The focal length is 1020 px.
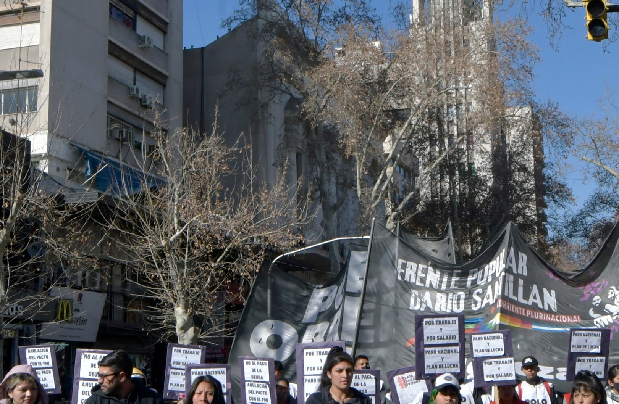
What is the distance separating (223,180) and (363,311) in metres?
25.6

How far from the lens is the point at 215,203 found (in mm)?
29265

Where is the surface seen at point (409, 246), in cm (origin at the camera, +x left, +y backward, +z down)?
(-154, -1571, 68)

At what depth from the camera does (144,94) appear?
123ft

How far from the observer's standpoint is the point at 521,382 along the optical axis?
12.0 meters

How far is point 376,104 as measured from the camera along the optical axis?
36177mm

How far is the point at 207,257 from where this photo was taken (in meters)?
32.2

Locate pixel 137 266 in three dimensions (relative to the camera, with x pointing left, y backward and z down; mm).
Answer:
(4994, -30538, 1892)

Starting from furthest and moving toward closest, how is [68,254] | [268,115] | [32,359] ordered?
[268,115] → [68,254] → [32,359]

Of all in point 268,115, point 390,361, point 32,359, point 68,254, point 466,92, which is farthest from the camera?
point 268,115

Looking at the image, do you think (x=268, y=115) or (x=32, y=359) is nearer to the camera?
(x=32, y=359)

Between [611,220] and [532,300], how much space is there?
105ft

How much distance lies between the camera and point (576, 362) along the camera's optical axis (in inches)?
469

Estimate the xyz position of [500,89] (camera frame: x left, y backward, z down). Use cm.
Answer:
(-683, -3626, -402)

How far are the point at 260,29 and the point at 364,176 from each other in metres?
6.95

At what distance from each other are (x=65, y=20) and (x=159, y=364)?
1320 cm

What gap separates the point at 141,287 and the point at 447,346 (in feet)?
79.8

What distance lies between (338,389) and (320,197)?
34361 mm

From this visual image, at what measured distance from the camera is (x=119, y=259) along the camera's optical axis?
30.6 meters

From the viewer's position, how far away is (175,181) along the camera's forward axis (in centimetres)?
2817

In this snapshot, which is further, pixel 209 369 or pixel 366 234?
pixel 366 234

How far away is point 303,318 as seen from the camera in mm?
18210

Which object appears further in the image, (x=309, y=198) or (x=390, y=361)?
(x=309, y=198)
